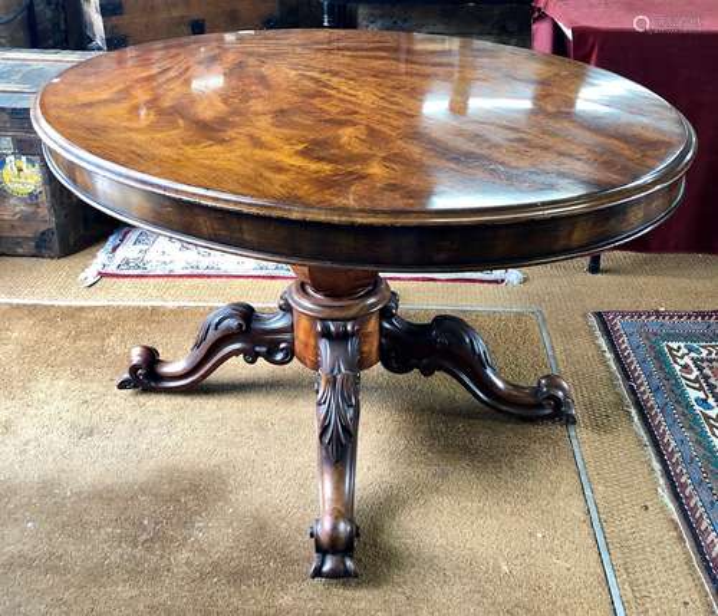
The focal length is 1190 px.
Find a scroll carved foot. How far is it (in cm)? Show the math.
Location: (336, 450)
Edges: (333, 576), (339, 323)
Size in the image = √((339 - 333)² + (576 - 323)²) = 253 px
True size ≈ 47.8 cm
Distance = focal length · true size / size in the image = 1190 · 47.8 / 253 = 224.8 cm
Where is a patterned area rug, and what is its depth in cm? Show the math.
Location: (214, 262)
Edges: (98, 257), (520, 279)
Size in the image = √((520 - 98)² + (279 - 257)²) = 423 px
True size ≈ 116.7 cm
Distance = focal length · true size / size in the image = 1190 · 116.7 / 423 = 328.3 cm
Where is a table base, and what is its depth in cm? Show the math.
Location: (338, 356)
Edges: (135, 352), (570, 399)
Size in the image = √((570 - 135)² + (399 - 352)²) = 438 px
True size ≈ 88.9 cm
Distance = focal length · true size / size in the image = 1190 · 88.9 / 438 = 241.5 cm
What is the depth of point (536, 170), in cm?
182.4
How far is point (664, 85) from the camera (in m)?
3.07
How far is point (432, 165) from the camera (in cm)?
183.4
